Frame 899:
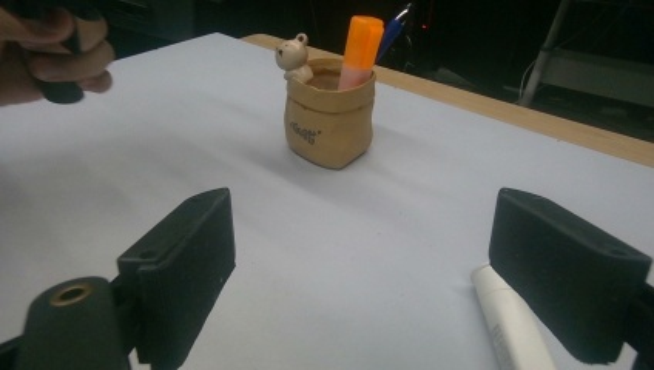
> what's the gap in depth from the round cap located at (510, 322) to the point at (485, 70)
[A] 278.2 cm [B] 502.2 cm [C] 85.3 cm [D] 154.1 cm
D
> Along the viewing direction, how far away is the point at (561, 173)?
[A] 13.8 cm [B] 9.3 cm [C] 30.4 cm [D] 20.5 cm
C
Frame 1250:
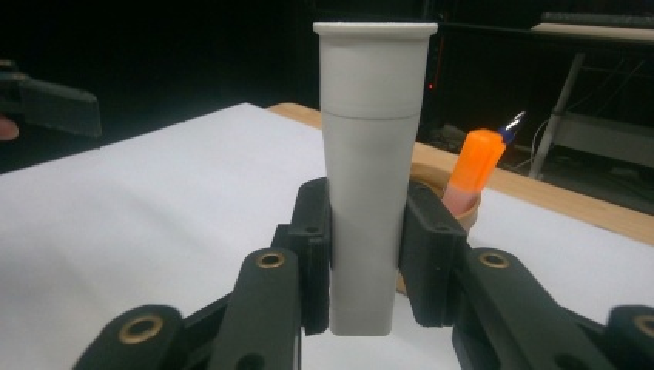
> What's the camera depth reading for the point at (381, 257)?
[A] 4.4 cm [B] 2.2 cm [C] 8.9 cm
C
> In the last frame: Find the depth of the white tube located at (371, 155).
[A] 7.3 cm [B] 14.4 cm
A
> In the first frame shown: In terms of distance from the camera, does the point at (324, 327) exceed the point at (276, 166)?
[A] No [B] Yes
A
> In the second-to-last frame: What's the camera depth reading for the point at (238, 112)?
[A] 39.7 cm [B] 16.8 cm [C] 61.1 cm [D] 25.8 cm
A
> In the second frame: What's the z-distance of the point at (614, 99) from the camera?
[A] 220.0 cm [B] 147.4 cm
B
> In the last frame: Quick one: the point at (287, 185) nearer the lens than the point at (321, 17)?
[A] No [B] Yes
B
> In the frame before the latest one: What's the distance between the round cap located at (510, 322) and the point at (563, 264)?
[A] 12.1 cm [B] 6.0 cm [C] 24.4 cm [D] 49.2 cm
A
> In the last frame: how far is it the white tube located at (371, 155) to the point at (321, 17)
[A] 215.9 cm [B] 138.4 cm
B
